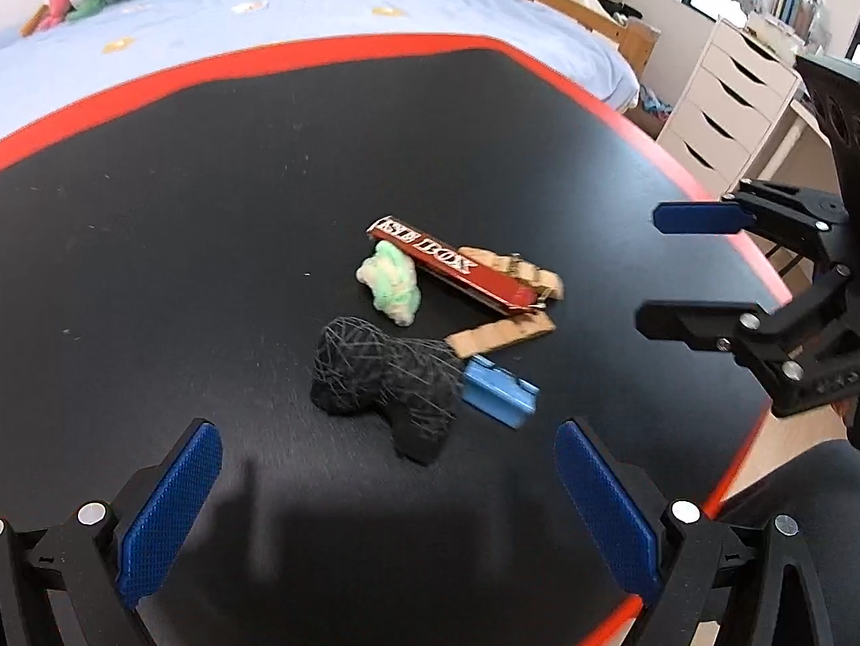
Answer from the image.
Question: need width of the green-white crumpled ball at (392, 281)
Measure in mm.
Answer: approx. 32 mm

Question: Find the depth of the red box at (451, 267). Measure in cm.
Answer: approx. 19.0 cm

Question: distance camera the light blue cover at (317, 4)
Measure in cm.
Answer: approx. 67.4 cm

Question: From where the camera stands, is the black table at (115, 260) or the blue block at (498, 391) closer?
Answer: the blue block

